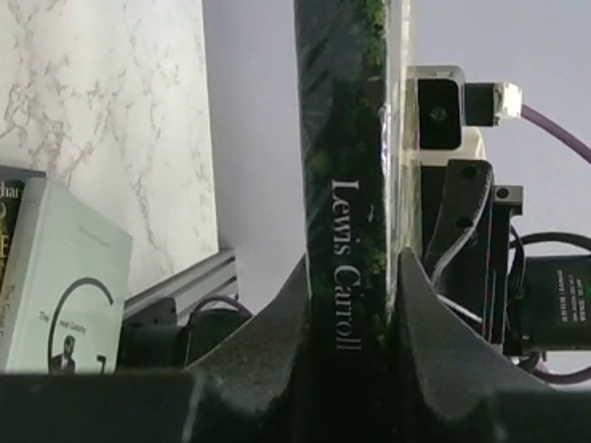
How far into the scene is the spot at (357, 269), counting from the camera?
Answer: Roughly 9.8 centimeters from the viewpoint.
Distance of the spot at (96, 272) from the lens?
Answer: Its depth is about 57.0 centimeters.
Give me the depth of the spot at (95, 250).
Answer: Somewhere near 56.8 centimeters.
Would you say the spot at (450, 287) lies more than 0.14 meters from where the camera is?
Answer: Yes.
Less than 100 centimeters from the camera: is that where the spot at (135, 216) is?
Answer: Yes.
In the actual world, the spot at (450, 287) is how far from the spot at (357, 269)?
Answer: I get 19.7 centimeters.
